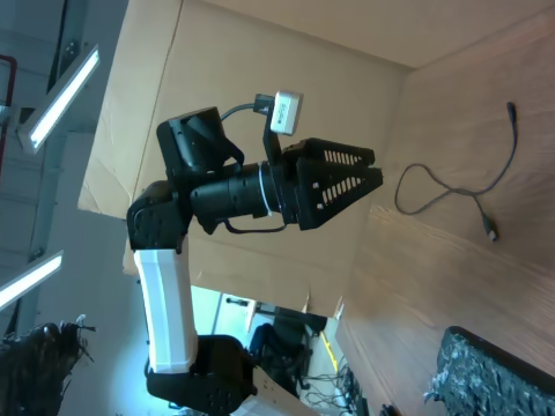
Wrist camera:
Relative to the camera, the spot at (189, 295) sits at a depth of 18.0 inches.
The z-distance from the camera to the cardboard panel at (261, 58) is 40.0 inches.
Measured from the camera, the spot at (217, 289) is 40.8 inches away.
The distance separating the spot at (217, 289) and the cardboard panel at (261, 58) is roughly 25.5 inches.
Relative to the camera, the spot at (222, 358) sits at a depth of 19.8 inches.
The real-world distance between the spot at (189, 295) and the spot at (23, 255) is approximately 128.0 inches.
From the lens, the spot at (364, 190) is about 14.6 inches away.
